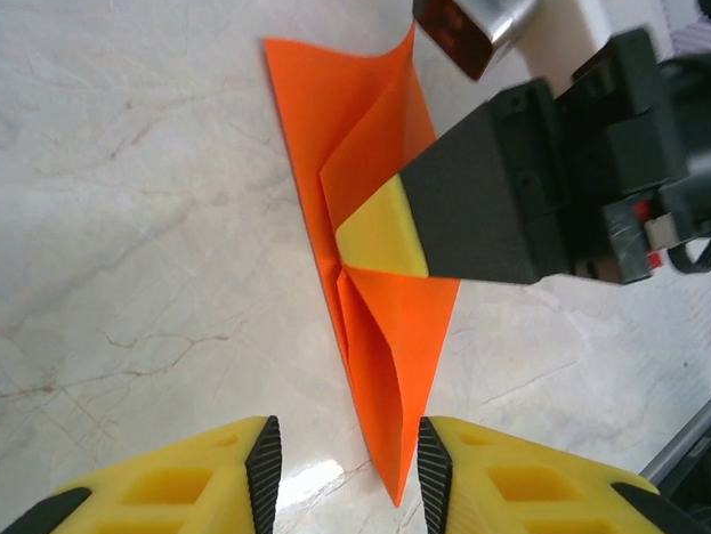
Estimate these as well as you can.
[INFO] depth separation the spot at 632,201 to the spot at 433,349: 8.1 centimeters.
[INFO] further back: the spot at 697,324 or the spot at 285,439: The spot at 697,324.
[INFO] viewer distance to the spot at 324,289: 17.7 centimeters.
